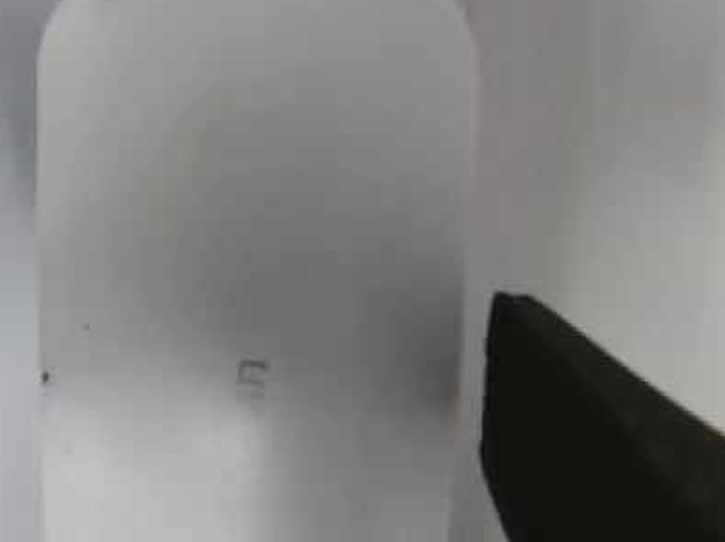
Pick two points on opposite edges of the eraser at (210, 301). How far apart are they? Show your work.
Real size ≈ 6.2 cm
Opposite edges: (41, 301), (462, 301)
Apparent size = 462 − 41 = 421 px
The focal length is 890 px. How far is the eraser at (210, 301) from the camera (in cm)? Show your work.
Depth = focal length × real size / apparent size = 890 × 6.2 / 421 = 13.1 cm
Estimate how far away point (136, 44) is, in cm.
12.5
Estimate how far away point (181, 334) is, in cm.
13.1
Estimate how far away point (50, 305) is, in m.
0.132
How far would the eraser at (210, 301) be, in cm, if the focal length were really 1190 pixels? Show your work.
Depth = focal length × real size / apparent size = 1190 × 6.2 / 421 = 17.5 cm
